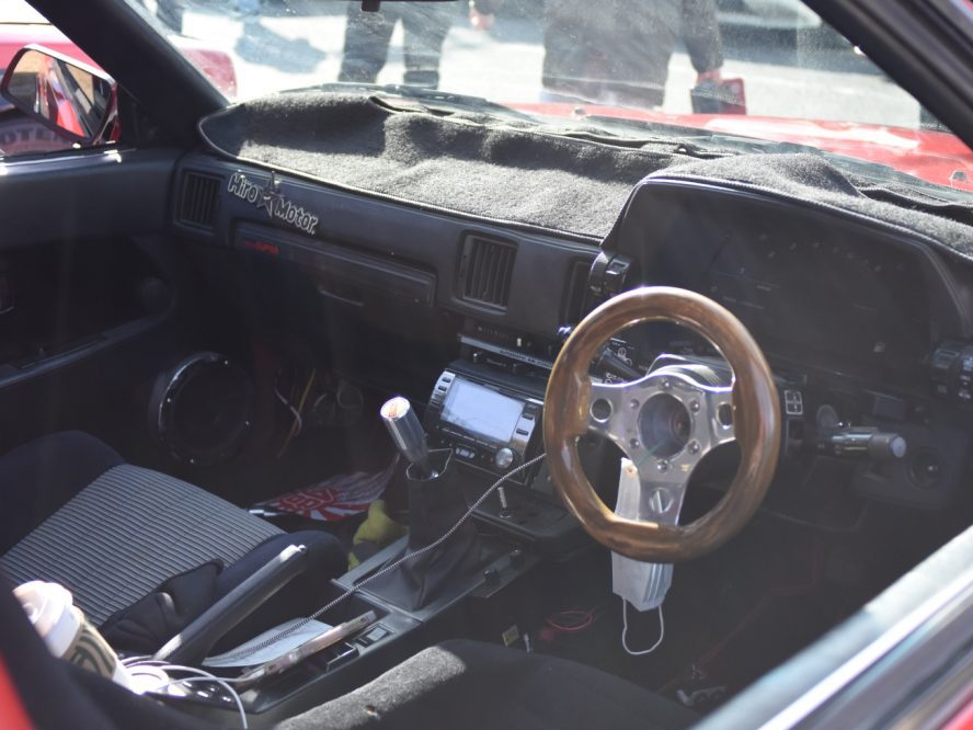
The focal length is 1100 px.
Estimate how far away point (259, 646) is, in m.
2.06
